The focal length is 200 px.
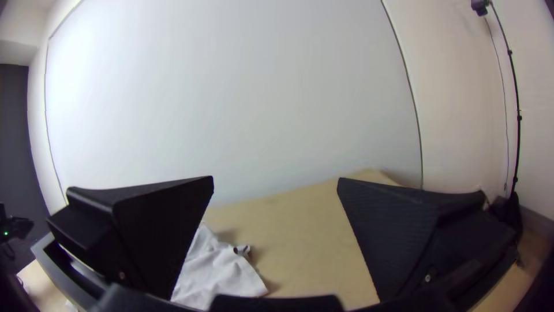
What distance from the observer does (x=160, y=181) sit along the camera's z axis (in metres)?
0.593

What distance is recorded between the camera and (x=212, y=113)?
1.913 ft

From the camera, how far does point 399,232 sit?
0.173ft

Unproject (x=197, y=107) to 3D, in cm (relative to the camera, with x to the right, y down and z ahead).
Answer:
(-24.3, -7.7, 57.9)

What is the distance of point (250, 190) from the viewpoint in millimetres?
604

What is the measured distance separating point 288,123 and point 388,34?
1.655 feet

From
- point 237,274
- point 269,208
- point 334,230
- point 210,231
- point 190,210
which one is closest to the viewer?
point 190,210

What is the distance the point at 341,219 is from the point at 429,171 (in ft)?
1.897

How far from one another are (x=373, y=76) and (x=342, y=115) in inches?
7.05

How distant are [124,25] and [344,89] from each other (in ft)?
2.889

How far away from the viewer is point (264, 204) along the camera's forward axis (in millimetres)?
515

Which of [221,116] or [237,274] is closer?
[237,274]

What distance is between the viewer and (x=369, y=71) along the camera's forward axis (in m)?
0.593

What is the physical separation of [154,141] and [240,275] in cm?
52.2

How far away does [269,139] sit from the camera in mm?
596

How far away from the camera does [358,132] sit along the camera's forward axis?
0.606 metres

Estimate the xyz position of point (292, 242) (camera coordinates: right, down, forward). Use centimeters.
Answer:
(3.0, 20.2, 32.0)

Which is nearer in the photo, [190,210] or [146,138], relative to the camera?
[190,210]

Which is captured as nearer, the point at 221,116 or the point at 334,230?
the point at 334,230

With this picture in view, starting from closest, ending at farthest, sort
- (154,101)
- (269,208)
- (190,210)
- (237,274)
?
(190,210) → (237,274) → (269,208) → (154,101)

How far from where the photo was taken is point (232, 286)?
229mm

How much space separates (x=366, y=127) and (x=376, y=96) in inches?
4.43

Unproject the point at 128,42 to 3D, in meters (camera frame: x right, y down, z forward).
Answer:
(-0.559, -0.340, 0.543)
